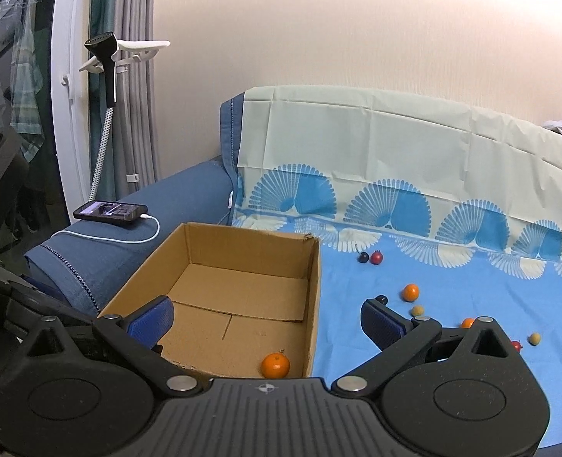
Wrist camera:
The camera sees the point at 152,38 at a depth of 0.971 m.
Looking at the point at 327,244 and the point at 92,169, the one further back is the point at 92,169.
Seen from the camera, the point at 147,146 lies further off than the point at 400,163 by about 0.327 m.
